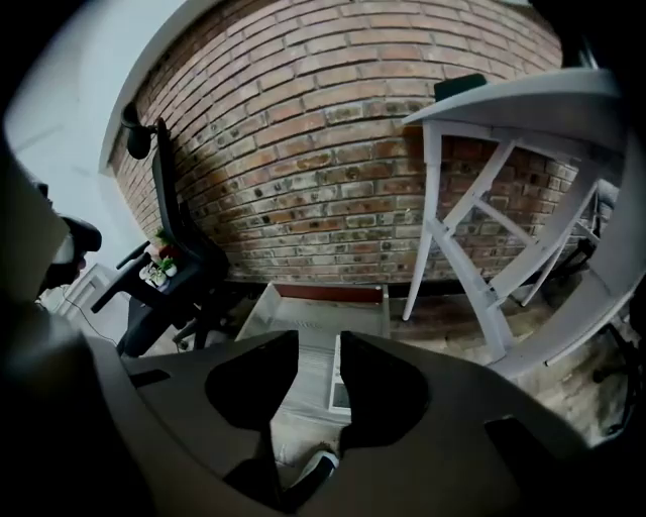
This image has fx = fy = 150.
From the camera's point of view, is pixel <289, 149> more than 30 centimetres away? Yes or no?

Yes

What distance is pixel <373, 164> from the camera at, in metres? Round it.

It's about 0.41 metres away.

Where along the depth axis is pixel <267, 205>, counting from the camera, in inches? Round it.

That's 23 inches.

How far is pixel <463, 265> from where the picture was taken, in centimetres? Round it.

Maybe 21 centimetres.

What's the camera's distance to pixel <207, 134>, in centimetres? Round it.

Pixel <207, 134> sits about 41 centimetres away.

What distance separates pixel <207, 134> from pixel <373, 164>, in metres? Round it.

About 0.63 metres apart.

